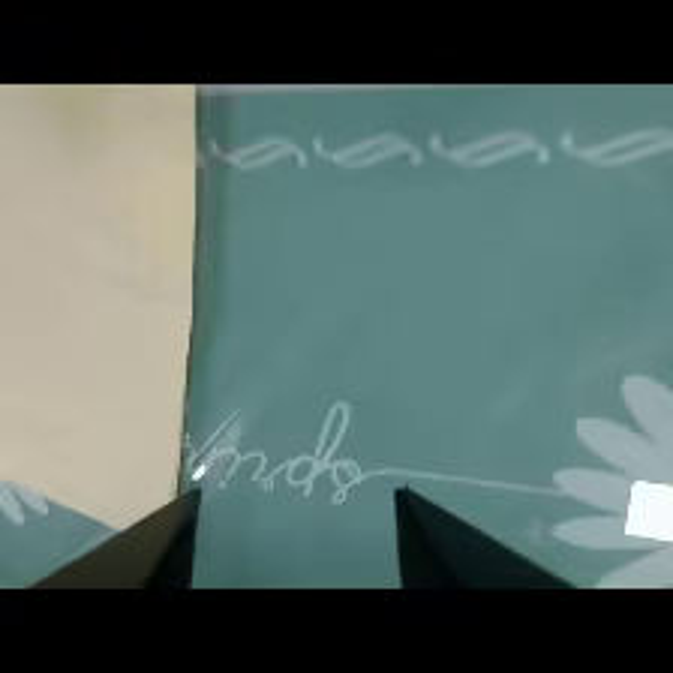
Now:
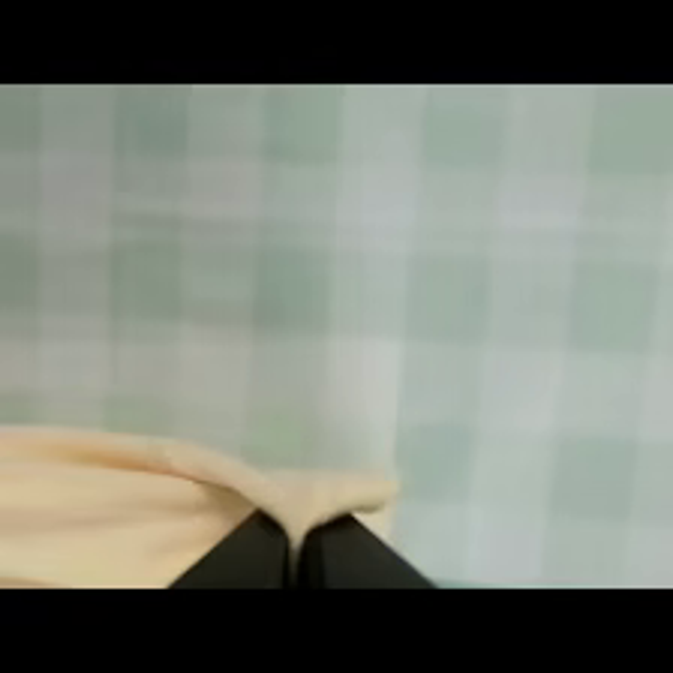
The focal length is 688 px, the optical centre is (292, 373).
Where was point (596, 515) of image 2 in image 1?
out of view
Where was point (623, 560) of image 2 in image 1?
out of view
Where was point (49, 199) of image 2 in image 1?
out of view
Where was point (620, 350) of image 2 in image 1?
out of view
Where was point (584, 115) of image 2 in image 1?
out of view
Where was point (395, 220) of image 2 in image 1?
out of view
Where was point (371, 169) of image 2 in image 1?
out of view
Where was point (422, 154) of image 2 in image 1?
out of view
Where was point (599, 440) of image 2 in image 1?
out of view
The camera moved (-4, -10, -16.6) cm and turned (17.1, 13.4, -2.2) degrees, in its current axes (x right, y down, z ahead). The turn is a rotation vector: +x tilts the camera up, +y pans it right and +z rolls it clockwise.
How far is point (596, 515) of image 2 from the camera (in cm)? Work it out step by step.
In image 1: out of view, so can't triangulate
Depth ≈ 37.4 cm
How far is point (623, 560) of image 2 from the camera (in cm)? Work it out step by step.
In image 1: out of view, so can't triangulate
Depth ≈ 37.5 cm
